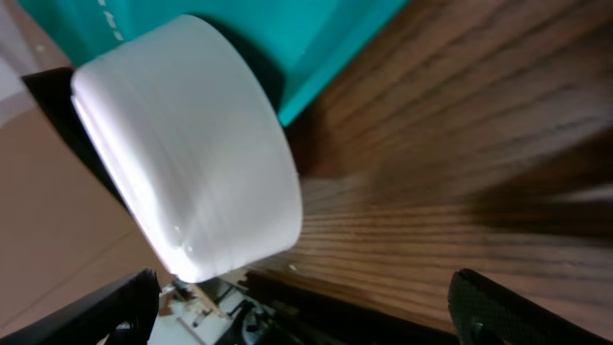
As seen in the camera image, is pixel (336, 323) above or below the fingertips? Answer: below
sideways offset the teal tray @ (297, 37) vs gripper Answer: 0.002 metres left
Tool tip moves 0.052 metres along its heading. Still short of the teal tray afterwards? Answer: no
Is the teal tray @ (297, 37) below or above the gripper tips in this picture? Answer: above
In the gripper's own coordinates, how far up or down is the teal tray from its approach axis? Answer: 0.069 metres up
